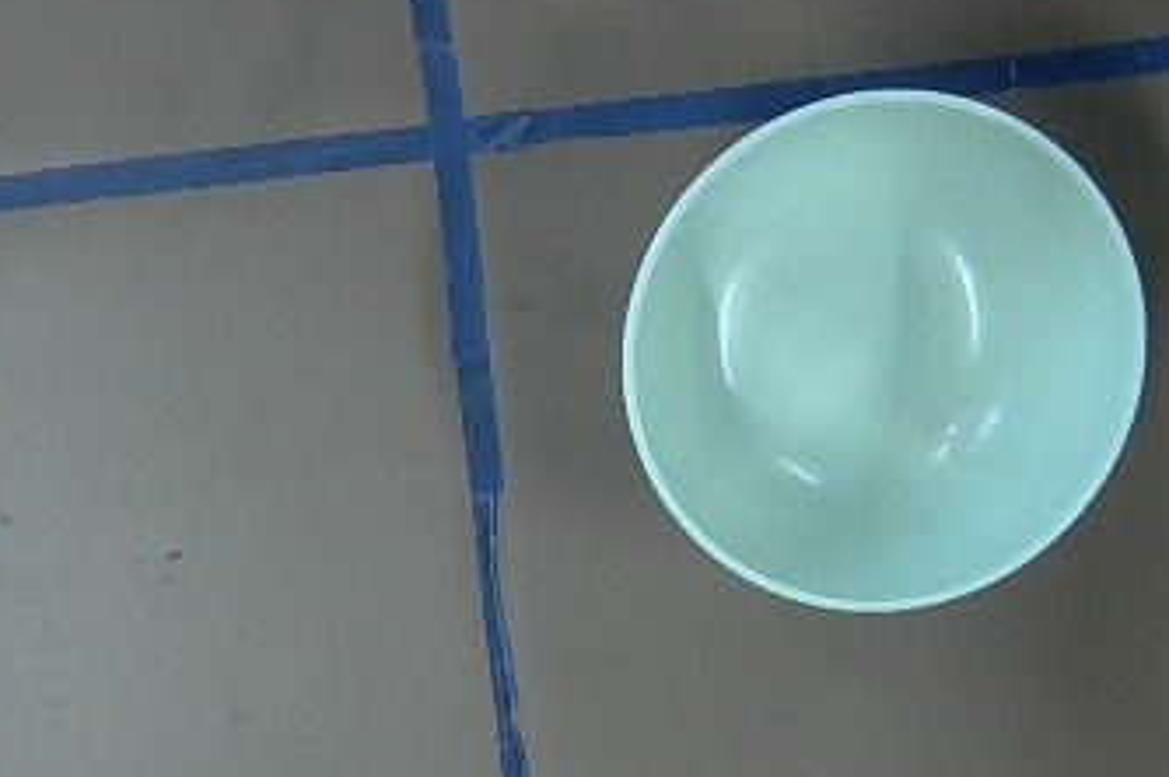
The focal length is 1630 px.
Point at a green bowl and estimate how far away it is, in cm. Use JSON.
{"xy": [880, 355], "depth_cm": 46.8}
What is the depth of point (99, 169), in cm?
45.3
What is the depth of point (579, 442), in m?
0.475
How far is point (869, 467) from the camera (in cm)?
47.1
